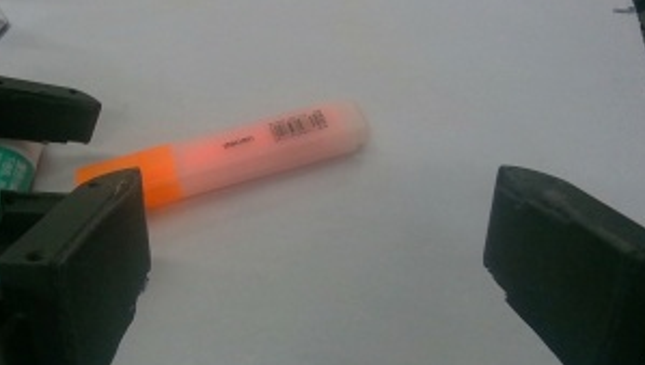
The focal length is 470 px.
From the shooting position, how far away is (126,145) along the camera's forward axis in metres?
0.21

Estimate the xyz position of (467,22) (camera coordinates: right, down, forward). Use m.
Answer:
(0.076, -0.085, 0.259)

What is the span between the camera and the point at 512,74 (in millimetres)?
233

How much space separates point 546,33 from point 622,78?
43mm

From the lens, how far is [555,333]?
0.09m

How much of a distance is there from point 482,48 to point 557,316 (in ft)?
0.61

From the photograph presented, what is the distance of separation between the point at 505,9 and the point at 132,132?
206mm

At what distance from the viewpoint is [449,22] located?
0.26m

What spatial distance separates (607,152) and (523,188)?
135mm

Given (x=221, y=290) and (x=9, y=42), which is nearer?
(x=221, y=290)

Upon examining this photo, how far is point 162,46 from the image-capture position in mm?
255

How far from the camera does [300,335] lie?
0.16 m

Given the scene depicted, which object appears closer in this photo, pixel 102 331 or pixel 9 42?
pixel 102 331

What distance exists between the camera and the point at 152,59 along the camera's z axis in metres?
0.25

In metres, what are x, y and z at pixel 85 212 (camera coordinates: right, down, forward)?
(-0.040, 0.005, 0.075)

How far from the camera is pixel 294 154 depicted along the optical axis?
0.19m

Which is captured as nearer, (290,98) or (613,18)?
(290,98)

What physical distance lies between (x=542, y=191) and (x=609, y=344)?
29 mm

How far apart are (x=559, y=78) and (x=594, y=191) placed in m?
0.07

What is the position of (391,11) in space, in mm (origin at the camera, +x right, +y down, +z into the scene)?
(37, -94, 266)

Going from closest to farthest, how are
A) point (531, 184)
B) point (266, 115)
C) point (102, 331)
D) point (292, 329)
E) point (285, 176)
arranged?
point (102, 331) < point (531, 184) < point (292, 329) < point (285, 176) < point (266, 115)

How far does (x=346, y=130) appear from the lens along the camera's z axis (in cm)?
19.5

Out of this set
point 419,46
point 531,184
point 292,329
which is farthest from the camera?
point 419,46
